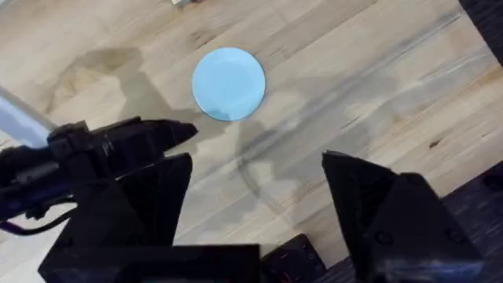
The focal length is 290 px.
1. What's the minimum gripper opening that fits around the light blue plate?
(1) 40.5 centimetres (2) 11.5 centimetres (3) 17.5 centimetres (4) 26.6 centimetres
(2)
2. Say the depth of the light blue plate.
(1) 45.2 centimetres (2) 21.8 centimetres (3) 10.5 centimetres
(1)
